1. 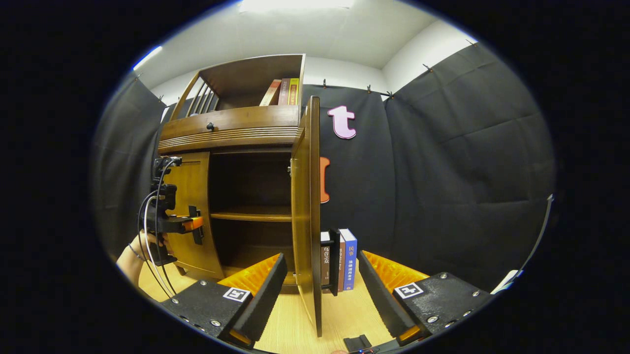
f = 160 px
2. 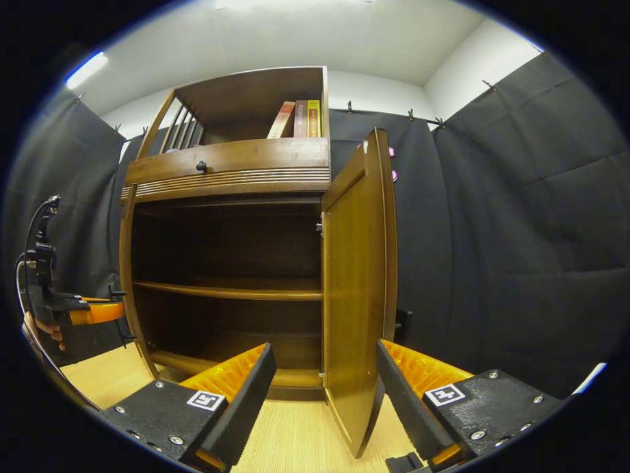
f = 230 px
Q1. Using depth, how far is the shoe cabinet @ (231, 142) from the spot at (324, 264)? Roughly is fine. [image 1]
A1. 55 centimetres

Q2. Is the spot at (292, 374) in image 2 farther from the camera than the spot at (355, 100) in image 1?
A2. No

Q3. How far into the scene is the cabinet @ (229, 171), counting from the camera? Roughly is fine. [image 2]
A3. 44 centimetres

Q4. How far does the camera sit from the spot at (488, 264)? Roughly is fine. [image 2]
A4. 70 centimetres

